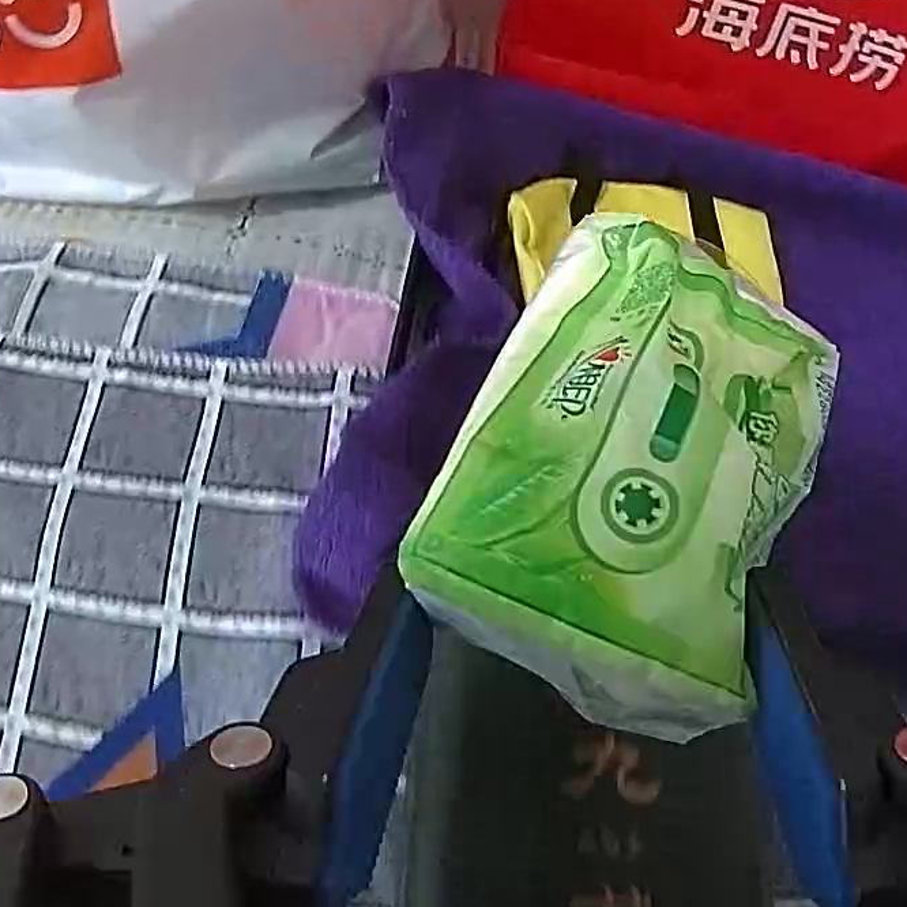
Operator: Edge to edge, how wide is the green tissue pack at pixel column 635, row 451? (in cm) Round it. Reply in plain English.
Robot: That'd be about 5 centimeters.
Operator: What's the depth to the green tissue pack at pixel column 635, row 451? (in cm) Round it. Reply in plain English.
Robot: Roughly 11 centimeters from the viewpoint.
